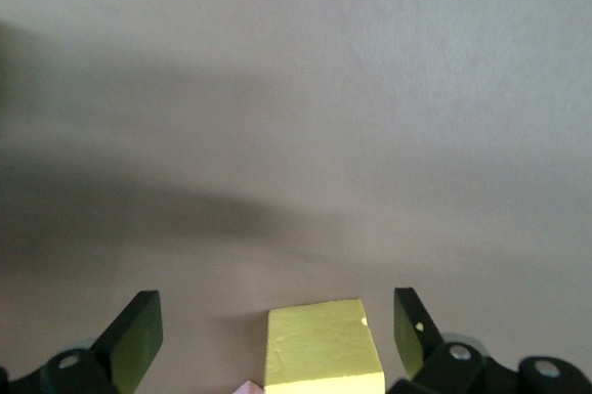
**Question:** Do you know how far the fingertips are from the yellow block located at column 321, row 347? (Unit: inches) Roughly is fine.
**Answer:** 3

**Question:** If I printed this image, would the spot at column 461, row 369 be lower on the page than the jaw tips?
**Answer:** yes

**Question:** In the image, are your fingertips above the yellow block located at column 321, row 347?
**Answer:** yes

